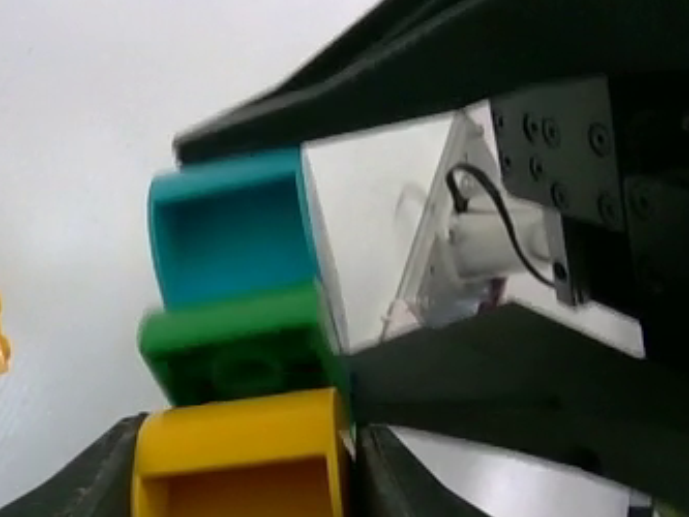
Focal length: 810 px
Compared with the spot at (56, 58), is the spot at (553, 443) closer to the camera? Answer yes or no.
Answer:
yes
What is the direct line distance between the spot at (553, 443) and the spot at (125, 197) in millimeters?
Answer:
roughly 245 millimetres
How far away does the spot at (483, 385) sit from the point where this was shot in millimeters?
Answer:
roughly 180 millimetres
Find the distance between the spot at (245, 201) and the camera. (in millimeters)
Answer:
roughly 166 millimetres
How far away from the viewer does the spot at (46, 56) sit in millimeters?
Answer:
roughly 335 millimetres
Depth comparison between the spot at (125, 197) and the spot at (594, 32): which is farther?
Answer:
the spot at (125, 197)
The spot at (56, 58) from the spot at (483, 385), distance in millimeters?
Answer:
roughly 246 millimetres
